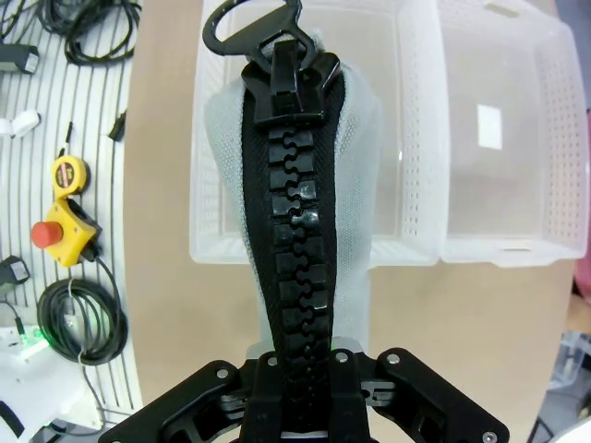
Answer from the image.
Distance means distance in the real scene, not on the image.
Euclidean the spot at <338, 198>–the spot at <82, 410>: 65.0 cm
depth at the spot at <82, 410>: 46.9 cm
the spot at <492, 147> camera distance: 34.2 cm
